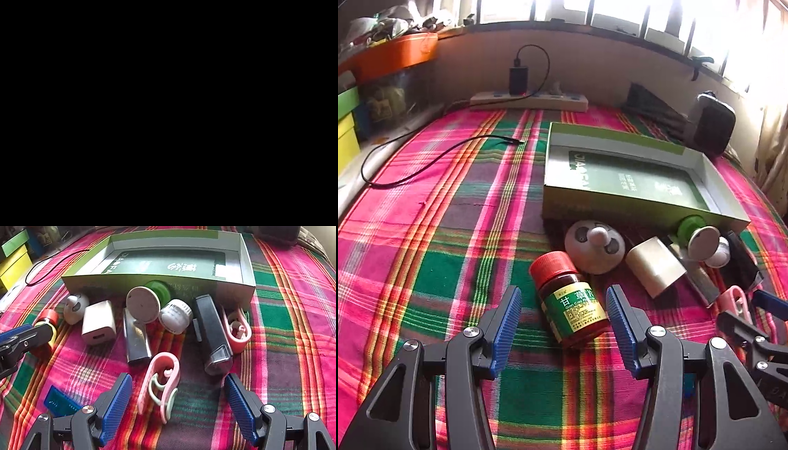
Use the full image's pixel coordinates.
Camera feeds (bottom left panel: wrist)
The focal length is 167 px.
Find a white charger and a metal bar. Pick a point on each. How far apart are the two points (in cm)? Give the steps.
White charger: at (98, 322), depth ≈ 14.4 cm
Metal bar: at (137, 341), depth ≈ 14.2 cm
Gap in the image plane ≈ 4.3 cm
Depth gap = 14.4 - 14.2 = 0.2 cm
Distance = √(gap in the image plane² + depth gap²) = √(4.3² + 0.2²) = 4.3 cm
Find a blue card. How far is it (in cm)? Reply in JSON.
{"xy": [59, 403], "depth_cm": 10.4}
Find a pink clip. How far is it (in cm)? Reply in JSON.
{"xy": [160, 384], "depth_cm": 11.7}
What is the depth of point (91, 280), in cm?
17.6
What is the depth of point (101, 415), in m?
0.07
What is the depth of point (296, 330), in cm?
14.5
